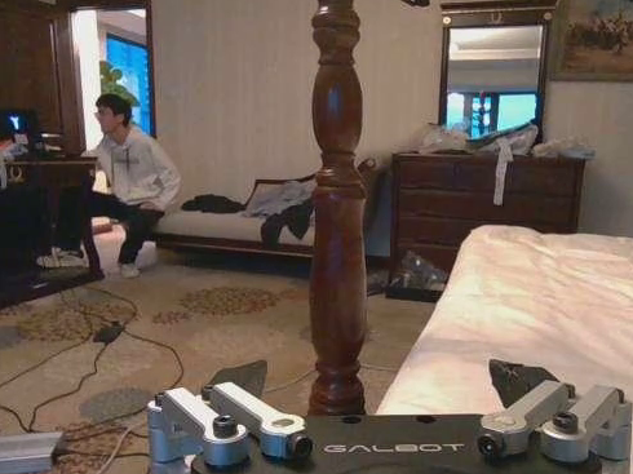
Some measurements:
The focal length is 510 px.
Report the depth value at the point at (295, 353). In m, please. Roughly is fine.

The camera is 2.30 metres from the point at (295, 353).

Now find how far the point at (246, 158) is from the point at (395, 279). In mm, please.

It comes to 1709 millimetres.

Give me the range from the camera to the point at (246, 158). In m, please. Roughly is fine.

The camera is 4.24 metres from the point at (246, 158).

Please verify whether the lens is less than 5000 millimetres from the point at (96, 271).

Yes.

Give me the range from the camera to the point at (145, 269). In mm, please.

The point at (145, 269) sits about 3783 millimetres away.

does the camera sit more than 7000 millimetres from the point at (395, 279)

No.

